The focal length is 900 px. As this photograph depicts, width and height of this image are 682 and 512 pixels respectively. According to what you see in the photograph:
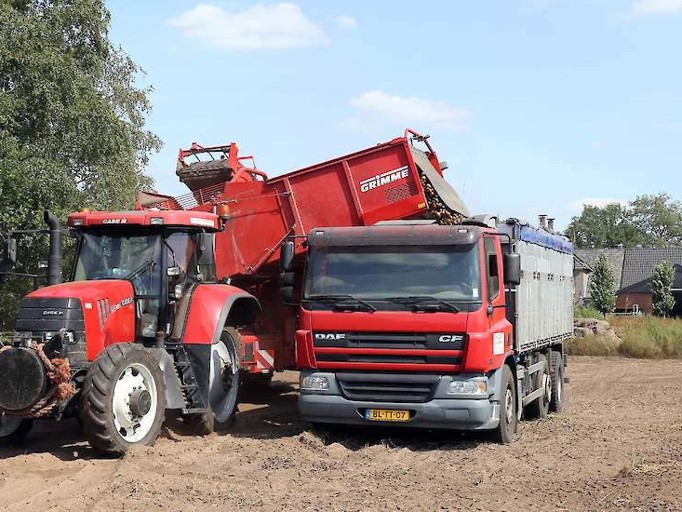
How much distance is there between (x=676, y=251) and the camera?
79248 millimetres

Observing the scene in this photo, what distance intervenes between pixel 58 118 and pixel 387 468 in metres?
17.7

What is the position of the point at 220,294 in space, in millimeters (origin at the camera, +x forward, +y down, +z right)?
(11514, 498, -1559)

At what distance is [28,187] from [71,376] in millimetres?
12467

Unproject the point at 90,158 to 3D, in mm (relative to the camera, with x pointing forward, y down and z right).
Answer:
(25128, -2757, -7090)

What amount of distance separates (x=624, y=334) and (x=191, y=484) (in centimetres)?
2452

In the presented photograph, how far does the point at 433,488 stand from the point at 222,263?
20.0 ft

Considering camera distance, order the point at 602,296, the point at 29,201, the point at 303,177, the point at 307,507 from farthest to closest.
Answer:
the point at 602,296 → the point at 29,201 → the point at 303,177 → the point at 307,507

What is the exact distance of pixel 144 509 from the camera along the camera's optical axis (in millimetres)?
7176

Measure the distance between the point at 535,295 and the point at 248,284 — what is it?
4235 millimetres

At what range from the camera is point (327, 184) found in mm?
13131

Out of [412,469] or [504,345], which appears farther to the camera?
[504,345]

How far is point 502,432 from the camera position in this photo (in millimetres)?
10490

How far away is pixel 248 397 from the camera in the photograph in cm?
1539

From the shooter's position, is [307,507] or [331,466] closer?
[307,507]

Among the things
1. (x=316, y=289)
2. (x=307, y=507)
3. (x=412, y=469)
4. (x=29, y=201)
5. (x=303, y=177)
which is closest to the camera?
(x=307, y=507)

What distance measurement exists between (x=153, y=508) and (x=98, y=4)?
24.1 metres

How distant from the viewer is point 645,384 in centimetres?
2054

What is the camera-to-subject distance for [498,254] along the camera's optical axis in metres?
10.8

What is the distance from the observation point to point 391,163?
13053mm

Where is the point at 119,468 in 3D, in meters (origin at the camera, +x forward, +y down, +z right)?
(8.48, 2.03, -2.11)

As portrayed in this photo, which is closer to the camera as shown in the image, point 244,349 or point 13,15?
point 244,349

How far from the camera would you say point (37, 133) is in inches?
932
